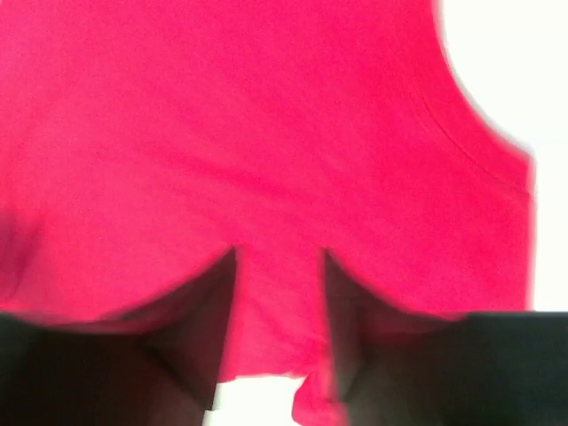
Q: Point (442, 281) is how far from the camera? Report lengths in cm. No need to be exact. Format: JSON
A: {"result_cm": 26}
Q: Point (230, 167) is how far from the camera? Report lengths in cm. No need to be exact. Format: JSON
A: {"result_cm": 28}
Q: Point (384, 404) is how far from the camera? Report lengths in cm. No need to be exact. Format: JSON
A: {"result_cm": 6}
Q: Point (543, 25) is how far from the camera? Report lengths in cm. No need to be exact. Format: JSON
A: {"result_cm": 19}
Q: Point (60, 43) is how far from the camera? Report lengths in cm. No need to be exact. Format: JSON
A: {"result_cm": 29}
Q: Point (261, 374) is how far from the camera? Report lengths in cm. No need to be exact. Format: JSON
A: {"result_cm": 37}
